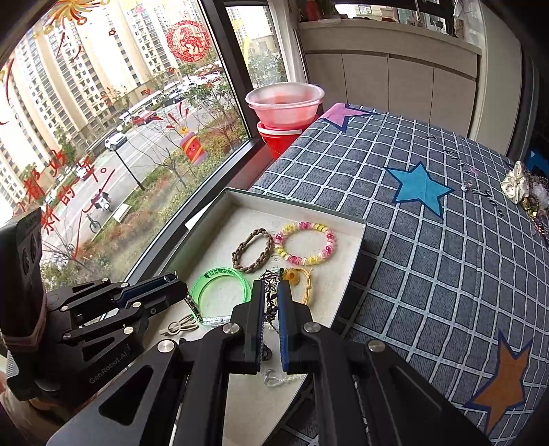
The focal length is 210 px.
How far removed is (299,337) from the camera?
0.249ft

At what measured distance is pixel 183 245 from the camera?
10.56 inches

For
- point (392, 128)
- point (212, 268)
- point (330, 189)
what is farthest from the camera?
point (392, 128)

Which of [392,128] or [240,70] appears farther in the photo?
[240,70]

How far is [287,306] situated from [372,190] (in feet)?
0.868

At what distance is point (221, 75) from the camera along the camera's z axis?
872 mm

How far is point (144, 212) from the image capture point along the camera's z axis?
2.698ft

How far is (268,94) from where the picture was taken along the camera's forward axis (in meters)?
1.010

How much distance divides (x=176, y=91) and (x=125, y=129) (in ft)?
0.972

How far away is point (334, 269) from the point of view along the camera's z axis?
23.1 cm

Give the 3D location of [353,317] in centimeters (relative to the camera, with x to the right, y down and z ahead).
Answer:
(8.9, 8.7, 19.7)

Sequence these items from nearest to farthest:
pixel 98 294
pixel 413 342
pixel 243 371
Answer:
pixel 243 371, pixel 98 294, pixel 413 342

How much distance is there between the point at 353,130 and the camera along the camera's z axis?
40.0 centimetres

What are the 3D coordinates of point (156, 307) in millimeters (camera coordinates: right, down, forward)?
(-84, 55, 136)

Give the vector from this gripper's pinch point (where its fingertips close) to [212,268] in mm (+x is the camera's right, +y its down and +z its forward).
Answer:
(-75, 9, 141)

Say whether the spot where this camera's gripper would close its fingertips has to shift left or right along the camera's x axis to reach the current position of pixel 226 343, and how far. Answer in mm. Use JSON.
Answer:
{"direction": "left", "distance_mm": 17}

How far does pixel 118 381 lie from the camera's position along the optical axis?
42mm

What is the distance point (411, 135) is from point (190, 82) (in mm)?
932

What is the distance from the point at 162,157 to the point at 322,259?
2.816 ft

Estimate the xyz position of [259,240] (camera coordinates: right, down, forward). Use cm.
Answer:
(-1.2, 0.8, 27.7)

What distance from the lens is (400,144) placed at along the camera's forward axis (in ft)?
1.120

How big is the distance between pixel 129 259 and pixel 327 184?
91.0 cm

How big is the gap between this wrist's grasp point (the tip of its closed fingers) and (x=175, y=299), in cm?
8.3

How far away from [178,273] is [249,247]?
105mm

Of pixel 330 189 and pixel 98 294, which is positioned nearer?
pixel 98 294

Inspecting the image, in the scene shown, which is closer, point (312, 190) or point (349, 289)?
point (349, 289)

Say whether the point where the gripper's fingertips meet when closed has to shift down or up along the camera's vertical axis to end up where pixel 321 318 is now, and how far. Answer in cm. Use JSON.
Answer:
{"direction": "down", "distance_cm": 5.1}
